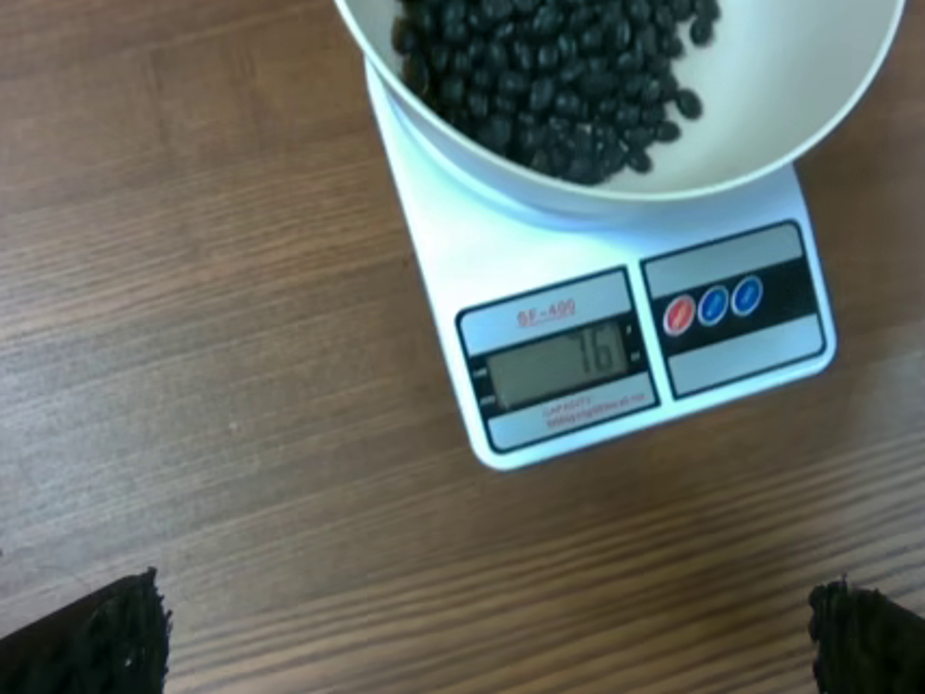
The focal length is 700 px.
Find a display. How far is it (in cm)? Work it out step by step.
Location: (556, 366)
Edge pixels: (494, 384), (620, 345)
Apparent size = √((620 - 494)² + (384 - 345)²) = 132 px
Actual size ≈ 5.0 cm
Depth = focal length × actual size / apparent size = 700 × 5.0 / 132 = 26.5 cm
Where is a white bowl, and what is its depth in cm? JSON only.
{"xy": [792, 63], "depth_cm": 22.8}
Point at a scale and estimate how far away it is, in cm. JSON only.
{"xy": [623, 323], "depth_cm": 26.6}
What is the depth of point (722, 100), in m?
0.250
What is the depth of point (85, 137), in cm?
26.5
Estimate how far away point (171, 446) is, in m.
0.262
